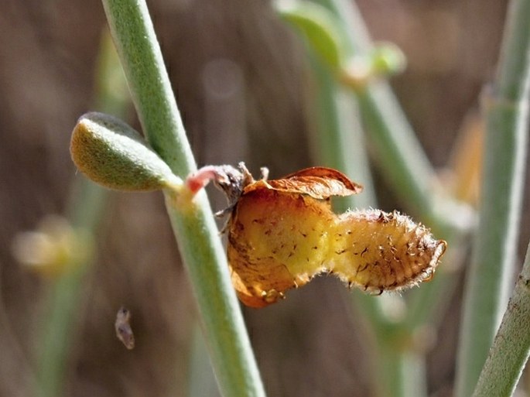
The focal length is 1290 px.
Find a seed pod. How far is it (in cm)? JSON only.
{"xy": [320, 239], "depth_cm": 6.6}
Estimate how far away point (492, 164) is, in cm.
8.0
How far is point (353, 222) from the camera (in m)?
0.066
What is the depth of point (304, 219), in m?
0.066
